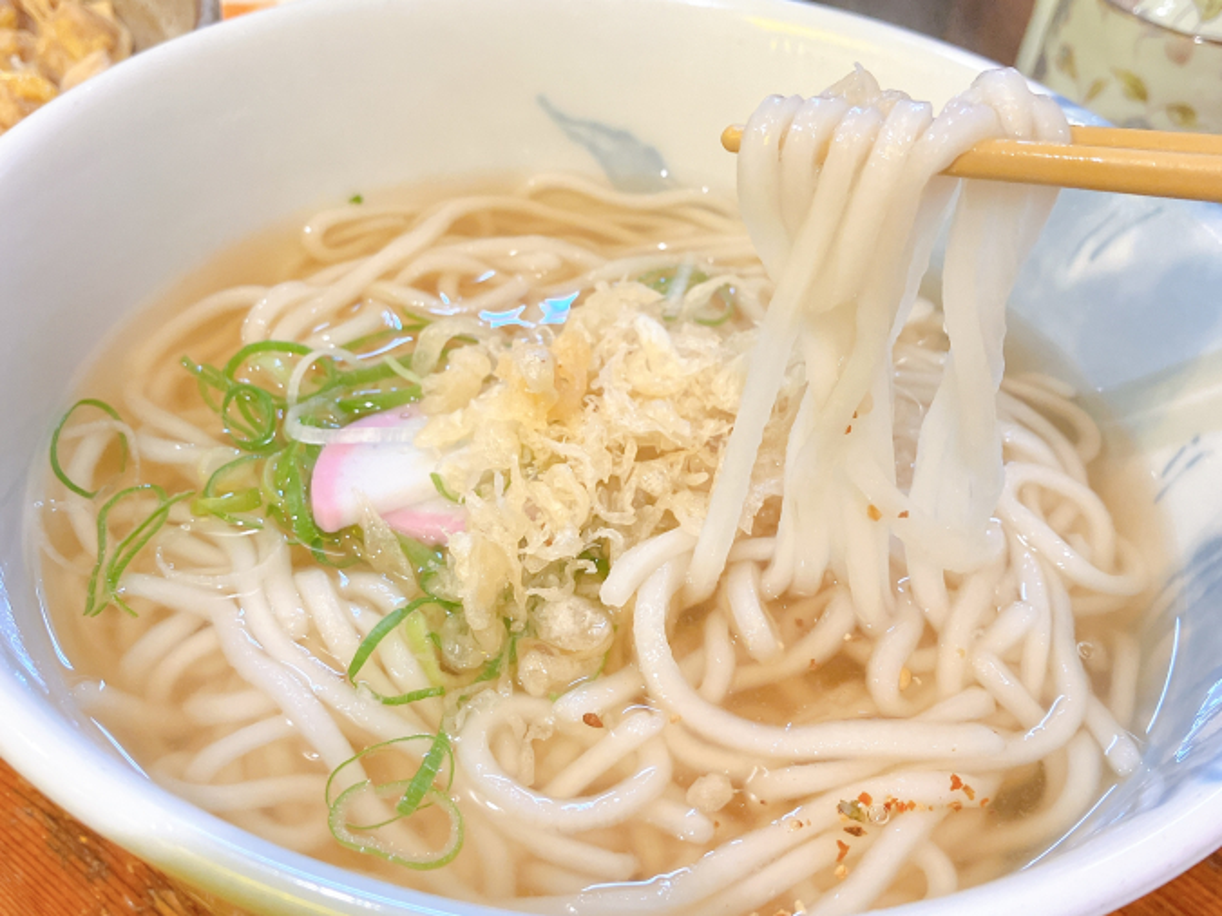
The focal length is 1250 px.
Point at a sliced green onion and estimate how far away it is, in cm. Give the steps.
Position in the image: (404, 804)
Opposite edges: (332, 831), (453, 782)
Size in the image = √((453 − 332)² + (831 − 782)²) = 131 px
Physical size ≈ 1.8 cm
Depth = focal length × physical size ÷ size in the image = 1250 × 1.8 ÷ 131 = 17.2 cm
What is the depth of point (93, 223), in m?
0.21
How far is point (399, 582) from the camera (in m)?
0.20
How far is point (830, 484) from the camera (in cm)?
18.9
